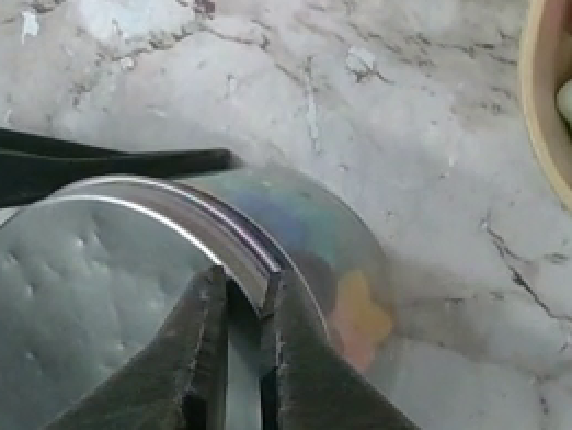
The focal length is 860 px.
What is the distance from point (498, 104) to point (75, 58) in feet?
0.391

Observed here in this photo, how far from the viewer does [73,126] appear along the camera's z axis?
24.5 centimetres

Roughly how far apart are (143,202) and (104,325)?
26mm

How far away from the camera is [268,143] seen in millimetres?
221

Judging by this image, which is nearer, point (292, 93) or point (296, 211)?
point (296, 211)

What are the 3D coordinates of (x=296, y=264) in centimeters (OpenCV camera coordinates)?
(0.2, 1.0, 16.9)

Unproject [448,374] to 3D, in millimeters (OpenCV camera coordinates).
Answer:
(39, 38, 209)

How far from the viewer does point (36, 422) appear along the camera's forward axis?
18.0 centimetres

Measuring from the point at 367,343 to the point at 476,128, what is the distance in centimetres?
5.6

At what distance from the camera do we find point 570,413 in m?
0.198

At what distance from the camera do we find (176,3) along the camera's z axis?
8.95 inches

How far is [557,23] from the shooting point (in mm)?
166

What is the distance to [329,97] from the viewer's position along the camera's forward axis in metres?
0.213

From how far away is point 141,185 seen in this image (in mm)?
175

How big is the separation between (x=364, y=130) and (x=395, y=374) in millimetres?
60

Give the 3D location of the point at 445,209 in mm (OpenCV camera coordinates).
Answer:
(38, -1, 205)

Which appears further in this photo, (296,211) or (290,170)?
(290,170)

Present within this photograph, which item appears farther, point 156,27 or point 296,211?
point 156,27

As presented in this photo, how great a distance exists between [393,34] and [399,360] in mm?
79

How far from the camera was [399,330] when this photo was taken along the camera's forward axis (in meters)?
0.212

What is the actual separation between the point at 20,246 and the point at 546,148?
0.349ft
